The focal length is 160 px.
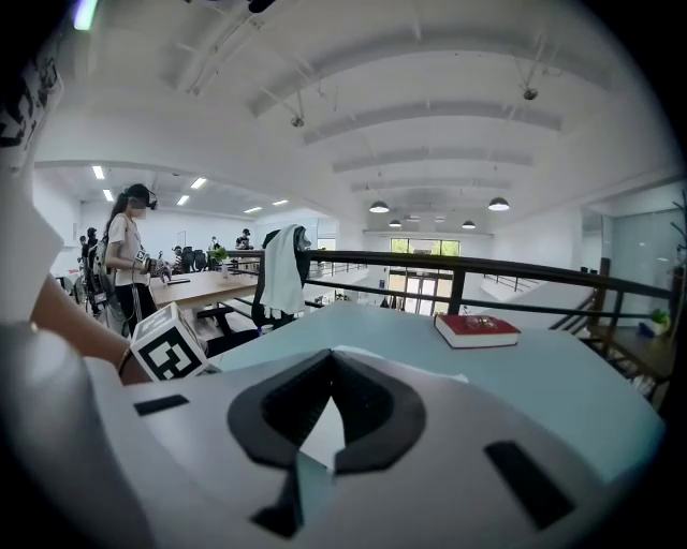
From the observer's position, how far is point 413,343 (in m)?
0.455

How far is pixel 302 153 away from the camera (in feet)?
11.288

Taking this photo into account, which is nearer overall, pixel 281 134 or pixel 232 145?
pixel 232 145

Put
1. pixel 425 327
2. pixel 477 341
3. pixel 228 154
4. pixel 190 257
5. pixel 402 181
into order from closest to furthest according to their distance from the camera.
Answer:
pixel 477 341 → pixel 425 327 → pixel 228 154 → pixel 190 257 → pixel 402 181

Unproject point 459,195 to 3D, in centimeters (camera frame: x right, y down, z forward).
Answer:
(420.2, -268.3, 448.9)

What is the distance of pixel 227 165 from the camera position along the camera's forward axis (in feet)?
6.911

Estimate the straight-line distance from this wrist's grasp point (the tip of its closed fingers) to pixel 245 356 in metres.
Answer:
0.410

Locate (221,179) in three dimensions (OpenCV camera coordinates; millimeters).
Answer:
(-1975, -1596, 2170)

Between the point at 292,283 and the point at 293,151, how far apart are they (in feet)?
12.700

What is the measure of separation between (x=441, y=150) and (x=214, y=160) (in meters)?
4.923

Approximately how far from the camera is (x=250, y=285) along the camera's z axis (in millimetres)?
1188

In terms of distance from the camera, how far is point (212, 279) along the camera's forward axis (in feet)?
4.334

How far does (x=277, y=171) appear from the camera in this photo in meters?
2.996

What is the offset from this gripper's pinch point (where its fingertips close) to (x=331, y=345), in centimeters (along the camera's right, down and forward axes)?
(-1.4, 16.4, 35.2)

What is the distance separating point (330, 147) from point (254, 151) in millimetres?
1947

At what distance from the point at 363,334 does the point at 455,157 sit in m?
4.908

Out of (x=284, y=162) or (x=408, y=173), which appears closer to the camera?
(x=284, y=162)

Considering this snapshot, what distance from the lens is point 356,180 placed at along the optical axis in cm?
494.2

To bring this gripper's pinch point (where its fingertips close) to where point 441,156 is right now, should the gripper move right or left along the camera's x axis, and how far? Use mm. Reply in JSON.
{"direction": "right", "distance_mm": 2625}

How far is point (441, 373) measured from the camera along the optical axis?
1.023 feet

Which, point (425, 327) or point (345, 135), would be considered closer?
point (425, 327)

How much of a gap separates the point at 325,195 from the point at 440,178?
3571 millimetres

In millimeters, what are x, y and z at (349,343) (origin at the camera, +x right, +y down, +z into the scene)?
(35, 217, 473)

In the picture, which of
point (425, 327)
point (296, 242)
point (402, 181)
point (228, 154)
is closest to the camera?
point (425, 327)

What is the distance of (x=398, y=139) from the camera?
3.052 metres

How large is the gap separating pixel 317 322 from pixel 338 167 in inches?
196.05

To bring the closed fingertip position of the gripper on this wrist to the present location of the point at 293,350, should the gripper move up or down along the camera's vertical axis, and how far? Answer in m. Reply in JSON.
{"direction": "down", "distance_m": 0.168}
